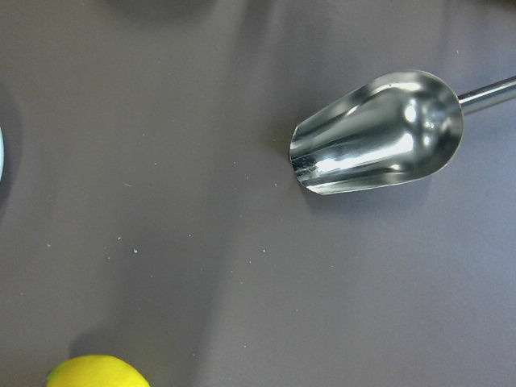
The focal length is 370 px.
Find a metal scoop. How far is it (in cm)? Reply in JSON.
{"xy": [380, 132], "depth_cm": 33.0}
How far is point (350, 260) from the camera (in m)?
0.343
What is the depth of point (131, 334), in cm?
33.4
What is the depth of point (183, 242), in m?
0.342
